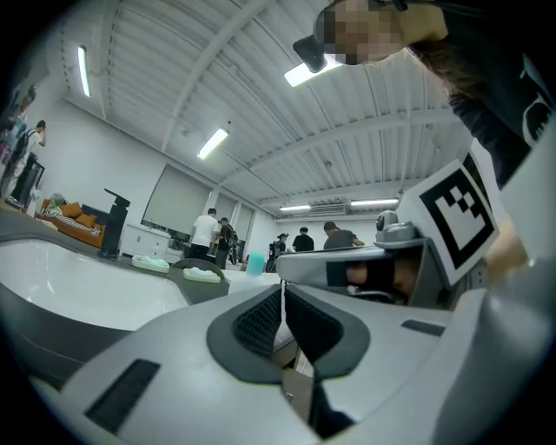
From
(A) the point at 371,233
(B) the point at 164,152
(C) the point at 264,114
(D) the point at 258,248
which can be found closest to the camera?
(C) the point at 264,114

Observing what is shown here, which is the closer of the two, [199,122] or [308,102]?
[308,102]

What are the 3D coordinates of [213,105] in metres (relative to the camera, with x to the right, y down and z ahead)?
(-1.077, -1.932, 1.622)

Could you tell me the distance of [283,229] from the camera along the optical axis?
5373 millimetres

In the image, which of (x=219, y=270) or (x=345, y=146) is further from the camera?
(x=345, y=146)

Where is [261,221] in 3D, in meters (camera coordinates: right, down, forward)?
(-0.631, -0.049, 4.959)

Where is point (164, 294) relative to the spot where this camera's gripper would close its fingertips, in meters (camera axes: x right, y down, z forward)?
(-0.283, 0.120, 0.127)

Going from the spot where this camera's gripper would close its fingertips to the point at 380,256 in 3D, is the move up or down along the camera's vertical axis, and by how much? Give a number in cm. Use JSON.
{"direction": "up", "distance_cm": 2.9}

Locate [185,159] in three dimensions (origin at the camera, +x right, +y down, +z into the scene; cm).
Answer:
(-260.4, -176.6, 304.7)

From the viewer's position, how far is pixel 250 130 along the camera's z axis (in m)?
2.125

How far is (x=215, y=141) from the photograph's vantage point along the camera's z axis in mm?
2019

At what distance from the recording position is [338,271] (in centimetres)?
9.3

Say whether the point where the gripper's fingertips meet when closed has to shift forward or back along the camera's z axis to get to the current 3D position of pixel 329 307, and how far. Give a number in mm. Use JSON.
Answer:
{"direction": "back", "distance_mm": 41}

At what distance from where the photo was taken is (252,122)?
193.7 centimetres

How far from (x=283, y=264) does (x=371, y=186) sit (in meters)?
3.653

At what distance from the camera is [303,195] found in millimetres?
4033

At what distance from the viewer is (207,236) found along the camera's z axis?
2721 mm

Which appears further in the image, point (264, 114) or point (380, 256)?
point (264, 114)

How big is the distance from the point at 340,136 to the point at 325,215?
2.981m

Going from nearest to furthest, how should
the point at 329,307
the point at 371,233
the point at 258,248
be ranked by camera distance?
the point at 329,307 < the point at 371,233 < the point at 258,248

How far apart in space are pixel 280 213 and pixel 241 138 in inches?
123.60

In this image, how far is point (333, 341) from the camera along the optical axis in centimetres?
5.9

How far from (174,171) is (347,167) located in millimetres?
4442

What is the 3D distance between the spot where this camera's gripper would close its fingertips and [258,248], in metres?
4.844

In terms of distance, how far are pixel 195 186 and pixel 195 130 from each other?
70.25 inches

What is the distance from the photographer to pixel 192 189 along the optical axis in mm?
3465

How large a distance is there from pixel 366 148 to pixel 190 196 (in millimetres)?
4476
